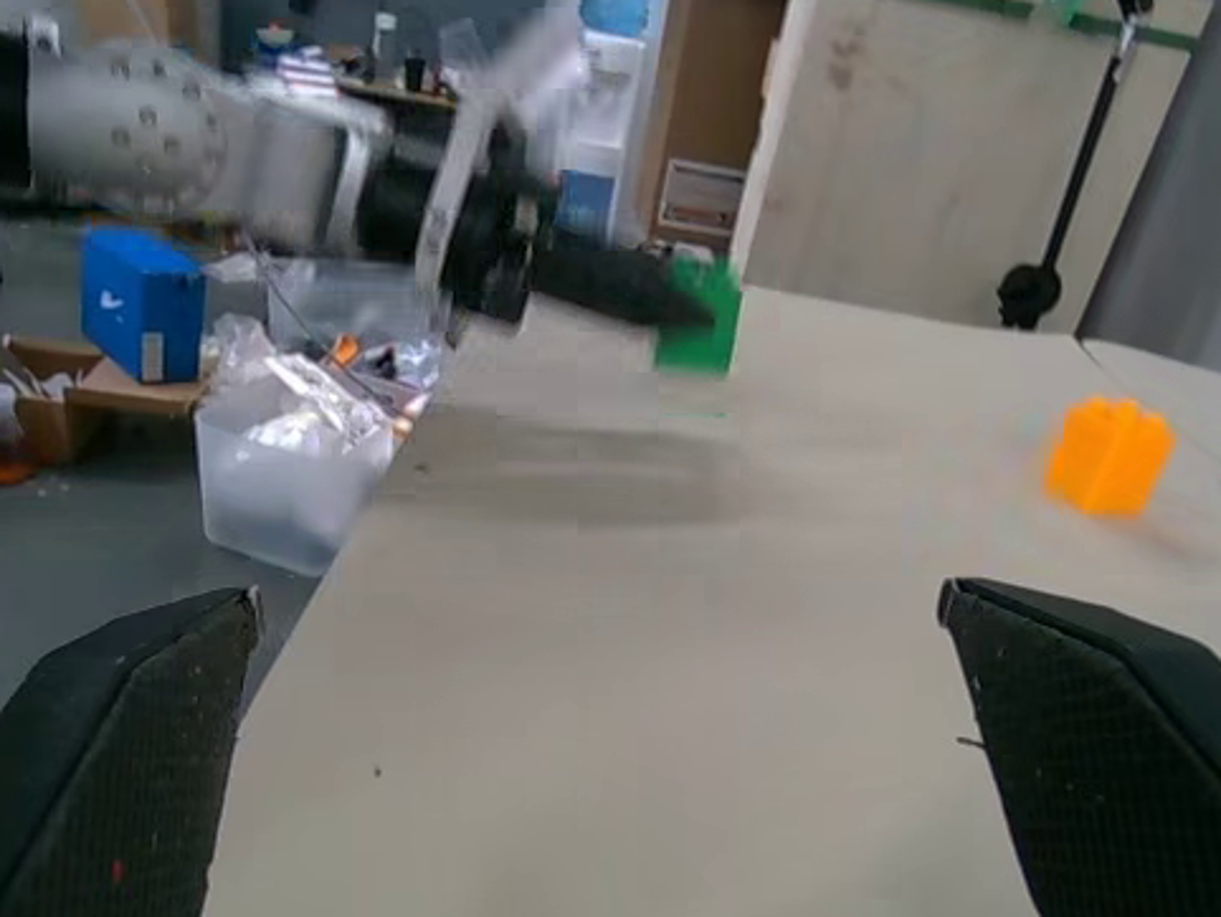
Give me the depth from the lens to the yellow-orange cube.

About 422 mm

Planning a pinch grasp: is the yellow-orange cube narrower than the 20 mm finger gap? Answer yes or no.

No

